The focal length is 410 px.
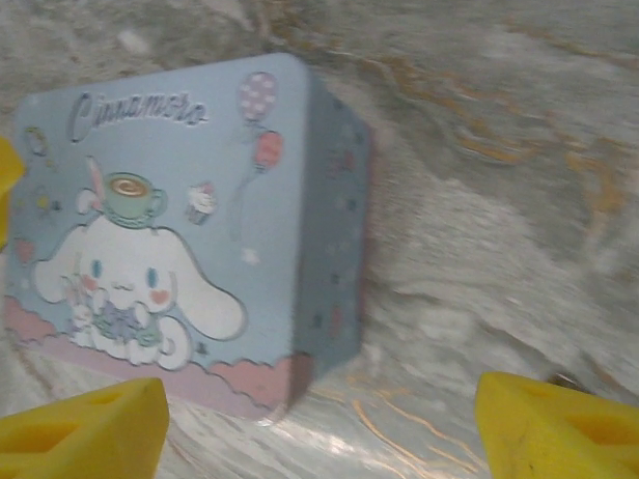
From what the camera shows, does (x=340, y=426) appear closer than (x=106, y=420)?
No

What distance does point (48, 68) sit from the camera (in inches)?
12.63

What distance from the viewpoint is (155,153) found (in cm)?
16.2

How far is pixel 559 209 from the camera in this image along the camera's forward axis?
0.17m

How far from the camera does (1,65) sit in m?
0.35

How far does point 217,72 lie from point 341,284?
9.7 centimetres

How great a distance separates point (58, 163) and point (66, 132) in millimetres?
15

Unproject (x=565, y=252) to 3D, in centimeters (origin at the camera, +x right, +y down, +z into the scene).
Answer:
(10.1, 0.5, 16.5)

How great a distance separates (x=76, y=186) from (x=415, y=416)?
0.624 ft

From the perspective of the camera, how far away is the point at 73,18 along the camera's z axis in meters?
0.31

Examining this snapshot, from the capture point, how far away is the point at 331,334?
167 millimetres

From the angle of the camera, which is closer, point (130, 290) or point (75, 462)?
point (75, 462)

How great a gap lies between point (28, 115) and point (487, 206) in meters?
0.23

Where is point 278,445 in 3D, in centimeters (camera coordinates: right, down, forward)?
(-2.3, 11.3, 22.1)

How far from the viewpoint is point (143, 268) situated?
6.48 inches

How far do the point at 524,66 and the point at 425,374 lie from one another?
0.14 m

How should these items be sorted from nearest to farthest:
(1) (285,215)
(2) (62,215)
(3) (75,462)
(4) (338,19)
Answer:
(3) (75,462) → (1) (285,215) → (2) (62,215) → (4) (338,19)

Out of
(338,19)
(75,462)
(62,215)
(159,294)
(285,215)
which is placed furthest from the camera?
(338,19)

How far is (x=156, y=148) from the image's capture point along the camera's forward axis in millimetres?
161

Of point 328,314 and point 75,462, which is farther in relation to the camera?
point 328,314

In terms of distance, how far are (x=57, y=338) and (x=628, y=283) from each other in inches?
9.74

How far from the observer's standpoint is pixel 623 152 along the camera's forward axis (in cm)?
15.7

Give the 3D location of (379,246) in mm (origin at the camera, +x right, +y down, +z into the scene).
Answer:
(29, 3, 199)
